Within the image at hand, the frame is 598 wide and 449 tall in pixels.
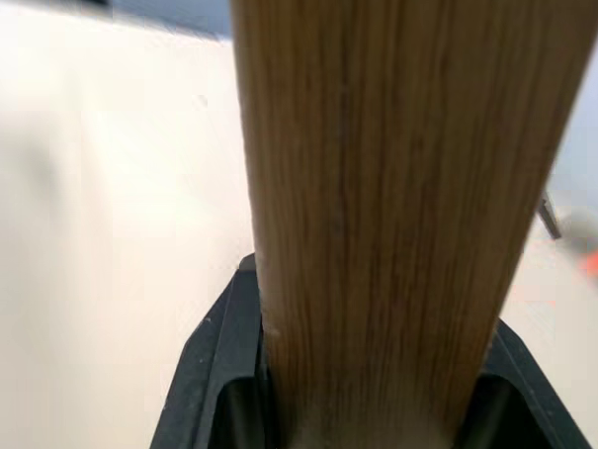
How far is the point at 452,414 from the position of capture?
0.200 feet

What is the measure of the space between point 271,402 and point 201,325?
0.017 meters

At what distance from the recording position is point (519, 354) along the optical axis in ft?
0.209

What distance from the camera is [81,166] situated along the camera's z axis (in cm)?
26.5

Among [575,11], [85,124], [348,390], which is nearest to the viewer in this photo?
[575,11]

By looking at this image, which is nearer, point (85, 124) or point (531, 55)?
point (531, 55)

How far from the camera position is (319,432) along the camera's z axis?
6.2 centimetres

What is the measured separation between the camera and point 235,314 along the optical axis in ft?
0.218

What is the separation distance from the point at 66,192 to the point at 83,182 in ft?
0.048

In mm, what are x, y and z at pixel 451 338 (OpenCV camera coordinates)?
(21, 16, 55)

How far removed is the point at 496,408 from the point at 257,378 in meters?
0.037

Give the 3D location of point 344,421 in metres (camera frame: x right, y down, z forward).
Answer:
(0.007, 0.031, 0.061)

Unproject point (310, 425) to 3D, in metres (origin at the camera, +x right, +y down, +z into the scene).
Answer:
(0.002, 0.032, 0.062)

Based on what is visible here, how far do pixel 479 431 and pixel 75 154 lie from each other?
29.4 centimetres

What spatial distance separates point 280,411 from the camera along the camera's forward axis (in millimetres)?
62

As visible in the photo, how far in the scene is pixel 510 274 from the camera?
0.174 feet

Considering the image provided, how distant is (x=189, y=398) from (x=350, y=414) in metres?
0.025

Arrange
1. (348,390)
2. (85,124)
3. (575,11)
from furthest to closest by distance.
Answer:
(85,124) → (348,390) → (575,11)

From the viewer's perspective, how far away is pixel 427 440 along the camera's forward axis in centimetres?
6.3

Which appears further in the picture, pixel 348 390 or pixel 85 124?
pixel 85 124

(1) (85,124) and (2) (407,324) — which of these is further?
(1) (85,124)

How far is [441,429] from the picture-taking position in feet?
0.204
